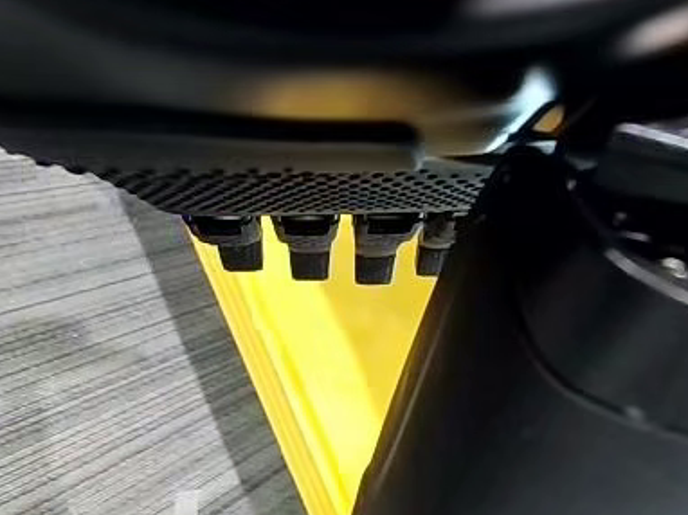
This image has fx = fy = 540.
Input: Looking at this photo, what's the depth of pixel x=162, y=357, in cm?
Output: I'd estimate 58.3 centimeters.
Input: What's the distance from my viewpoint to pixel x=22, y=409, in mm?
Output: Around 493 millimeters.
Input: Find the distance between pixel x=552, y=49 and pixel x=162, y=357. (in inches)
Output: Around 23.1 inches.
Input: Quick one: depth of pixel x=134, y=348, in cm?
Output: The camera is 56.7 centimeters from pixel x=134, y=348.
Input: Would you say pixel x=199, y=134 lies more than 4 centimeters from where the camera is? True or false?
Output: True.
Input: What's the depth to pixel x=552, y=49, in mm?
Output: I'd say 51 millimeters.
